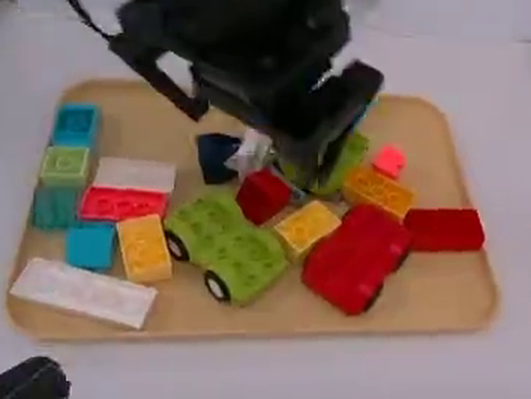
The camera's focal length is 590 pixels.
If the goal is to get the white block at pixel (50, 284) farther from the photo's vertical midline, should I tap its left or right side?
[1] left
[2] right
[2] right
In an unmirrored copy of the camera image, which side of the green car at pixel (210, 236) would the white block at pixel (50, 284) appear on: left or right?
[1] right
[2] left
[2] left
